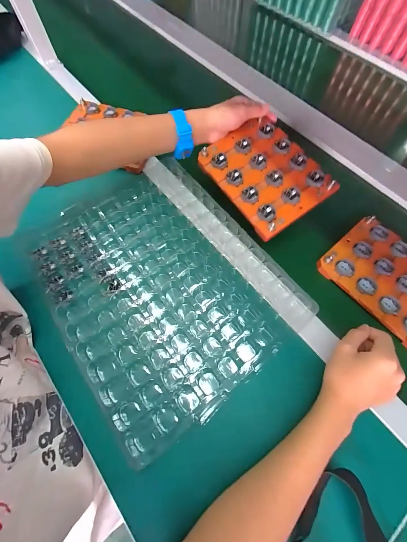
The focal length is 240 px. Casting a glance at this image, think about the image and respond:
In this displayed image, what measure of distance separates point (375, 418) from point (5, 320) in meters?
0.489

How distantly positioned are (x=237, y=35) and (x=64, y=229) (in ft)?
3.503

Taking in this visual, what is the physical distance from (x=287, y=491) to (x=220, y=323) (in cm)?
18.8

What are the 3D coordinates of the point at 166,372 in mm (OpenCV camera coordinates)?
(-50, 136, 323)

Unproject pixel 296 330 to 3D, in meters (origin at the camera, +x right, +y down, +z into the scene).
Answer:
(0.133, 0.085, 0.347)

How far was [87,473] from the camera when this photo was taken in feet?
0.931

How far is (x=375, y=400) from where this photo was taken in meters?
0.283

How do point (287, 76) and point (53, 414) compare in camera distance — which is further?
point (287, 76)

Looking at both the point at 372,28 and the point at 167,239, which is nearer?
the point at 167,239

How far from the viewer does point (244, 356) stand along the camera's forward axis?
0.331 metres

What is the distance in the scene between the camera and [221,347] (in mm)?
337

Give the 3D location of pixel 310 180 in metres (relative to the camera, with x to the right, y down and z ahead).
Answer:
(0.172, -0.146, 0.387)

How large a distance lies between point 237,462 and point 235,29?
1.332 meters

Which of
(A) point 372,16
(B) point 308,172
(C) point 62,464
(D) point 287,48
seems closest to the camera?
(C) point 62,464

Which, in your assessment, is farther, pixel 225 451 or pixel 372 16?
pixel 372 16

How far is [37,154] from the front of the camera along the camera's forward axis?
281mm

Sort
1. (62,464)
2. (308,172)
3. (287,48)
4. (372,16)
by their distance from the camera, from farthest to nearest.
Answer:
(287,48)
(372,16)
(308,172)
(62,464)

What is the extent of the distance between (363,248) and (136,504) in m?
0.477

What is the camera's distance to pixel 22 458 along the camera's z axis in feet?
0.788

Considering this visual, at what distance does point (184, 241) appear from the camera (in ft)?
1.330

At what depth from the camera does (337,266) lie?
0.386 meters

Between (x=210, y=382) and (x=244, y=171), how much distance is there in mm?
327

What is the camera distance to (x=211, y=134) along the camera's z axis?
16.07 inches
